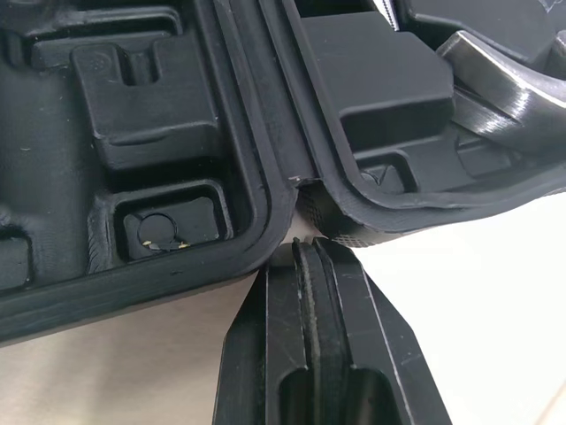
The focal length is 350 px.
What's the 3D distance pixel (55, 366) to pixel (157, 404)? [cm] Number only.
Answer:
2.6
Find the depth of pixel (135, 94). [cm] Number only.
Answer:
8.5
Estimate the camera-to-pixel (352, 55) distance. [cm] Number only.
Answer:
9.3
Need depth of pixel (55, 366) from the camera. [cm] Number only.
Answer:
8.1
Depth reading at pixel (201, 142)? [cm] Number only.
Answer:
8.7
